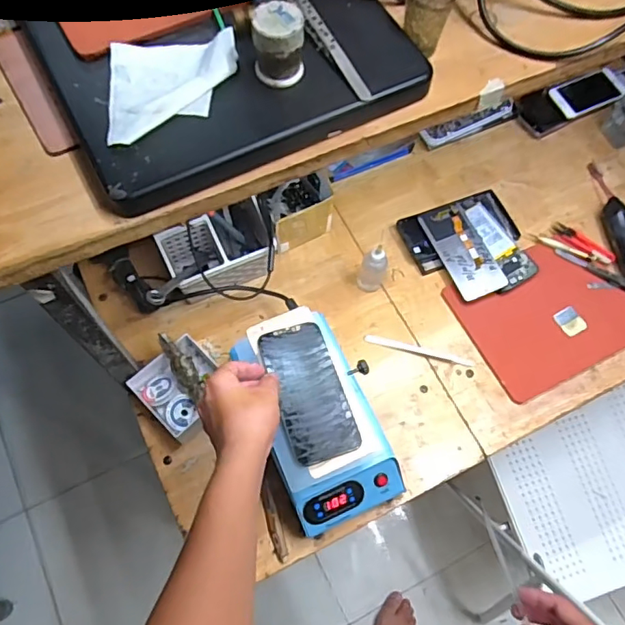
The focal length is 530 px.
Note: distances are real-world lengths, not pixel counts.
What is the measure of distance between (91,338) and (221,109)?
30.2cm

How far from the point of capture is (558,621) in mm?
507

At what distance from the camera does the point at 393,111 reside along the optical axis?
40.6 cm

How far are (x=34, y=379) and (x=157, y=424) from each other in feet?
2.70

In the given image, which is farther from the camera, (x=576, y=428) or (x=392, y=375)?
(x=576, y=428)

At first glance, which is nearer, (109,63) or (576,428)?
(109,63)

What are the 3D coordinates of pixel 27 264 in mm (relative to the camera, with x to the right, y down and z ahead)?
(-187, -31, 353)

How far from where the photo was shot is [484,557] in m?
1.22

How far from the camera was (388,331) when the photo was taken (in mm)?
763

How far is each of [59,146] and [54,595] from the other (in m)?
1.22

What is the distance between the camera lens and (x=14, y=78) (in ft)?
1.34

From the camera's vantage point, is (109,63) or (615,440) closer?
(109,63)

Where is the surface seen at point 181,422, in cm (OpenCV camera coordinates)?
(-16.8, 14.2, 67.7)

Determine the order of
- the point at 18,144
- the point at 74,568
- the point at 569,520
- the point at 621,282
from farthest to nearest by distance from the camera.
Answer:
the point at 74,568 > the point at 569,520 > the point at 621,282 > the point at 18,144

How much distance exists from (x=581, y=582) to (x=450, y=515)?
422 millimetres

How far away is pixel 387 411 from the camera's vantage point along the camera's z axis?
0.71m

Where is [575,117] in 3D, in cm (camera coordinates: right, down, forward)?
(43.2, -31.9, 88.3)

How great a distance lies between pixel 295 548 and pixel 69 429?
922mm

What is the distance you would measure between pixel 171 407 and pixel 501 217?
56.5 centimetres

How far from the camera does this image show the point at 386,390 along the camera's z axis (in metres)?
0.72

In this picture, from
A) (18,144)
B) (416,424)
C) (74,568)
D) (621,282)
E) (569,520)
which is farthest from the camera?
(74,568)

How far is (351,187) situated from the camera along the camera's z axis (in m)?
0.84

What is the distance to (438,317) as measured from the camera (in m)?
0.78
